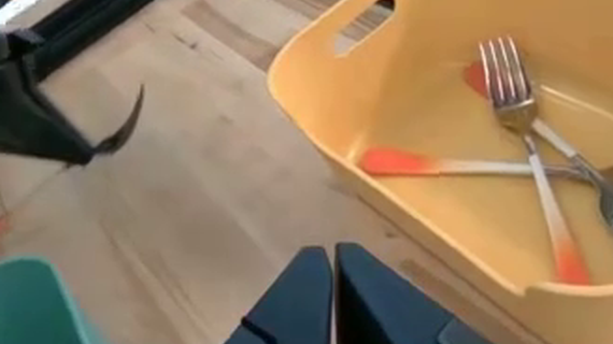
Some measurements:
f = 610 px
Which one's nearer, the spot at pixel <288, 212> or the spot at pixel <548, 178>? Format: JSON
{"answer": "spot at pixel <548, 178>"}
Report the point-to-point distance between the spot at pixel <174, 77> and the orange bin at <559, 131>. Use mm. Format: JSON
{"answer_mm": 295}
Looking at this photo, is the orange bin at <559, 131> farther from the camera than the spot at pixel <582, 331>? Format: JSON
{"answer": true}
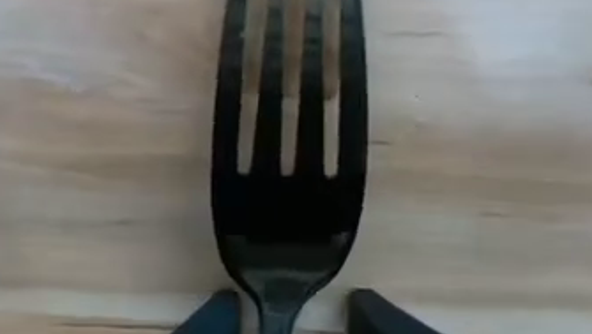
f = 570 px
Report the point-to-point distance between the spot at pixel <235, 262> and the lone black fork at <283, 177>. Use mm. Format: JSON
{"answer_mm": 15}
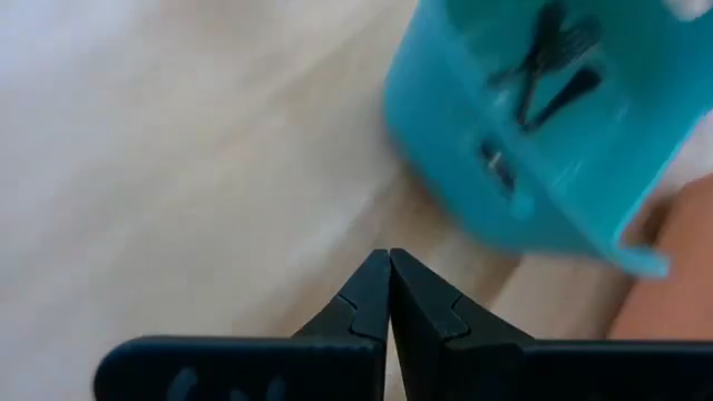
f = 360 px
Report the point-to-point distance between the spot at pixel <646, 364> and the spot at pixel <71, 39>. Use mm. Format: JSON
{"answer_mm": 210}
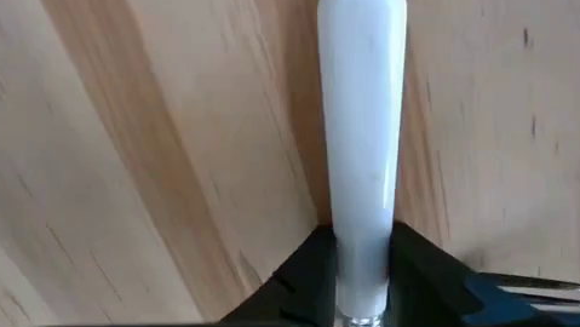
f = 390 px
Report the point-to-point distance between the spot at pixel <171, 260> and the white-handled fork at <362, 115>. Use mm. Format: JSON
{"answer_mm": 64}
